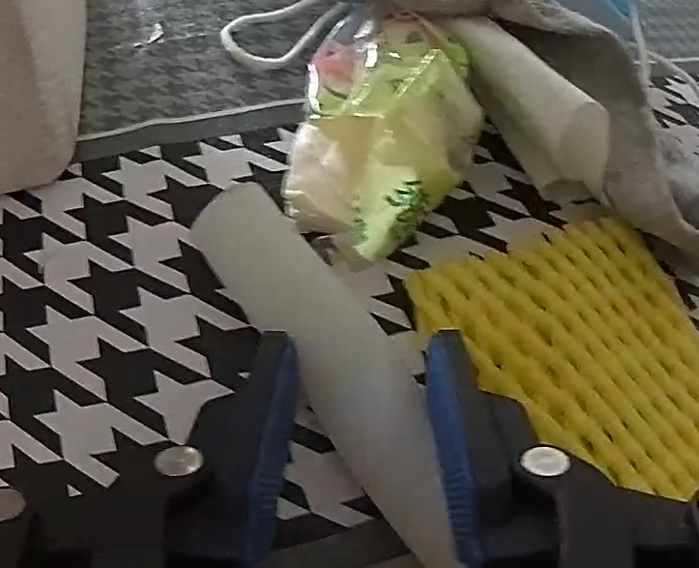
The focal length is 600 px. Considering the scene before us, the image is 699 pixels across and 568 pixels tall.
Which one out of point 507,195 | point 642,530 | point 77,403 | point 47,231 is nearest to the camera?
point 642,530

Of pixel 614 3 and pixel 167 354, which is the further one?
pixel 614 3

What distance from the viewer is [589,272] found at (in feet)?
0.454

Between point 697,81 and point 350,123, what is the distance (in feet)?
0.616

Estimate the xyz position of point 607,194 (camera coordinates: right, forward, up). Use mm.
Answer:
(68, 145, 22)

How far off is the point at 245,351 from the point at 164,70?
4.20 inches

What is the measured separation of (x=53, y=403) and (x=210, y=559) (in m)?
0.070

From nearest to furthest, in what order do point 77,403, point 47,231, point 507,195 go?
point 77,403 < point 47,231 < point 507,195

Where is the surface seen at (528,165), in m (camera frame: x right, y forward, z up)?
(0.050, 0.159, 0.032)

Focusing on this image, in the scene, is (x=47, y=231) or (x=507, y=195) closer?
(x=47, y=231)

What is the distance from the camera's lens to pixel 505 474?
8.3cm

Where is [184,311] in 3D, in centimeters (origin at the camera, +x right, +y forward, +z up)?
(-3.9, 13.9, -0.7)

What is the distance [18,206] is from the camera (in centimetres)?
14.8

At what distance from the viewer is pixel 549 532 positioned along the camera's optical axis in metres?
0.074

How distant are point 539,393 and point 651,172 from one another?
0.214 feet

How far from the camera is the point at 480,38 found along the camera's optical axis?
0.483 ft

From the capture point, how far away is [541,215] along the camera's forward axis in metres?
0.166

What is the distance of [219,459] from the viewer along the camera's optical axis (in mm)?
87

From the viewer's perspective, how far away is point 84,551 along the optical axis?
6.9cm

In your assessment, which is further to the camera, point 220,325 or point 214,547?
point 220,325

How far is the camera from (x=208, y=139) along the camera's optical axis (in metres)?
0.170

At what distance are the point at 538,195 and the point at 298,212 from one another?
75 mm
